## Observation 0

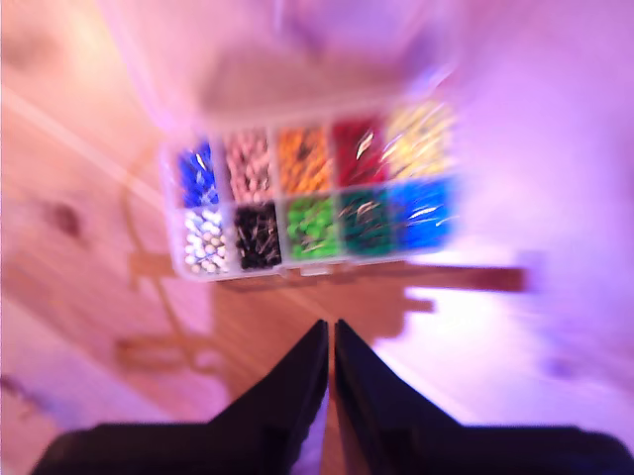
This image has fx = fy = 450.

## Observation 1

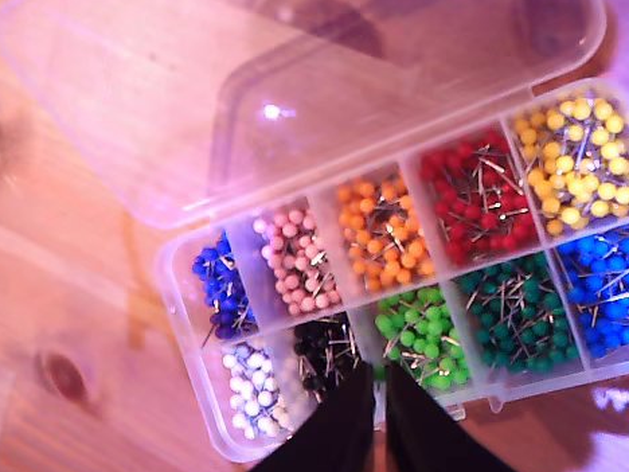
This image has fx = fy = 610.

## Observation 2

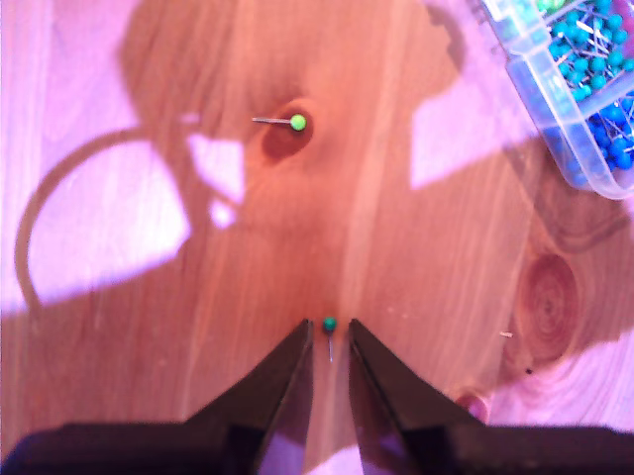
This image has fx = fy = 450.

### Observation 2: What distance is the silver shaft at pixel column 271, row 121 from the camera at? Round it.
Approx. 12 cm

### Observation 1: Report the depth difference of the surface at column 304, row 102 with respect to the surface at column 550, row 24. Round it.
Approx. 3 cm

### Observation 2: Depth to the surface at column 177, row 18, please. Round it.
Approx. 12 cm

